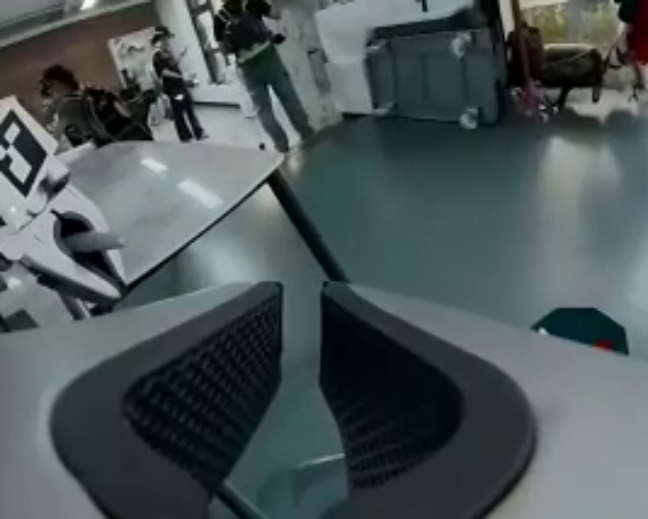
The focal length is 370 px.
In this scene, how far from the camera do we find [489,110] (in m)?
2.141

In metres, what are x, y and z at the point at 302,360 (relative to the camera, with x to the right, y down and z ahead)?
(-0.070, 0.336, 1.292)

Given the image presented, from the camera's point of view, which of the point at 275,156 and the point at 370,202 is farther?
the point at 370,202

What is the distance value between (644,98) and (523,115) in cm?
78.2

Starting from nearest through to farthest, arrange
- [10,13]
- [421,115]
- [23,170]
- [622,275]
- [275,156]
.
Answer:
[23,170] < [275,156] < [622,275] < [421,115] < [10,13]

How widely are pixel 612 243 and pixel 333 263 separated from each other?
102.6 centimetres

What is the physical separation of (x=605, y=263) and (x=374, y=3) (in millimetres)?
2463

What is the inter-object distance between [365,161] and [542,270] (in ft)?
4.466

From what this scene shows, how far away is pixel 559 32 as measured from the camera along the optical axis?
188.9 centimetres

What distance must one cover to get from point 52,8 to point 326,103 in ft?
13.394

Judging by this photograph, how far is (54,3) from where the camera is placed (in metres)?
3.290

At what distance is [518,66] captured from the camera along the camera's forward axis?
2032 millimetres

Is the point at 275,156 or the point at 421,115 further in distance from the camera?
the point at 421,115

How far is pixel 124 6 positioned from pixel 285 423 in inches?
205.22

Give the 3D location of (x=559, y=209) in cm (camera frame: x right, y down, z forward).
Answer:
(99.0, -14.3, 143.7)

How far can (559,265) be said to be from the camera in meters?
1.245

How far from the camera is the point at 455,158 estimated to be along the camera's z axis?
79.71 inches

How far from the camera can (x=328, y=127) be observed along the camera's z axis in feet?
10.141

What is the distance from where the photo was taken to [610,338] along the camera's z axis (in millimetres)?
762

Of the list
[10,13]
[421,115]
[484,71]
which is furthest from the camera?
[10,13]

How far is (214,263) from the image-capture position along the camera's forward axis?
1852 mm

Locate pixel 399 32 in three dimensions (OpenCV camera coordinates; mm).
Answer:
(580, -1588, 2267)
